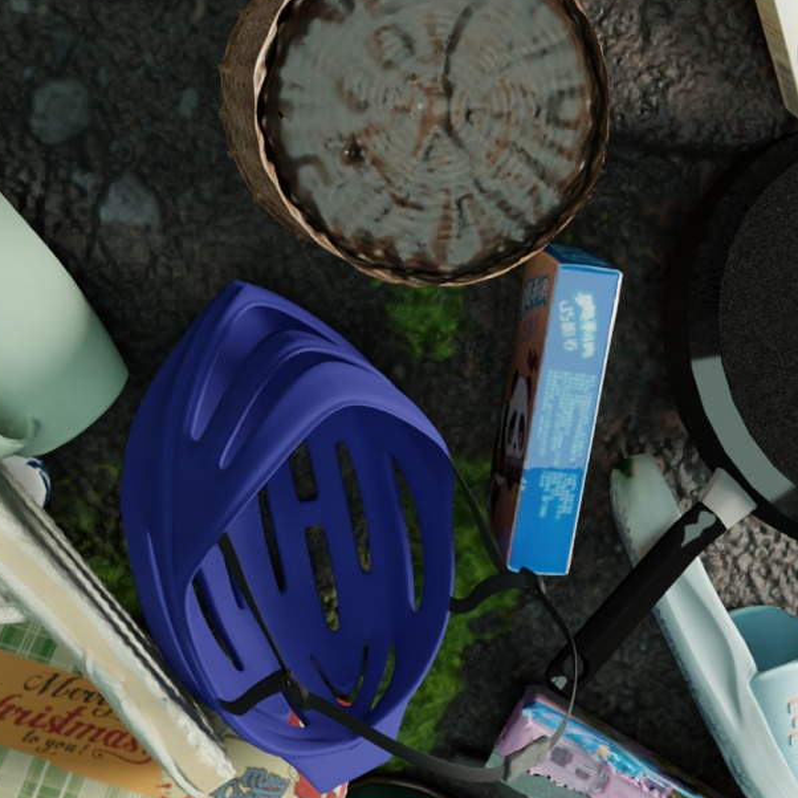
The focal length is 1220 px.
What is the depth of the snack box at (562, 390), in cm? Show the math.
Edge pixels: (573, 247), (521, 570)
Actual size ≈ 16.4 cm
Apparent size = sqrt((573 - 521)^2 + (570 - 247)^2) = 327 px
Depth = focal length * actual size / apparent size = 1220 * 16.4 / 327 = 61.2 cm
